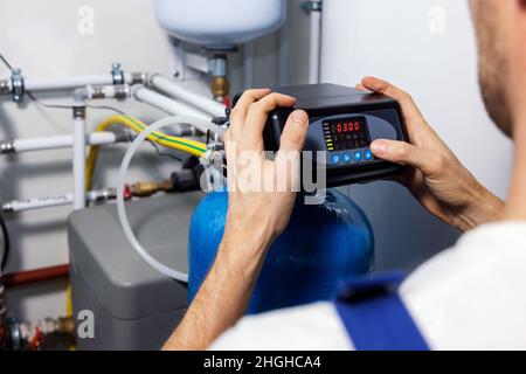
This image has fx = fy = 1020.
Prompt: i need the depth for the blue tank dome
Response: roughly 141 cm

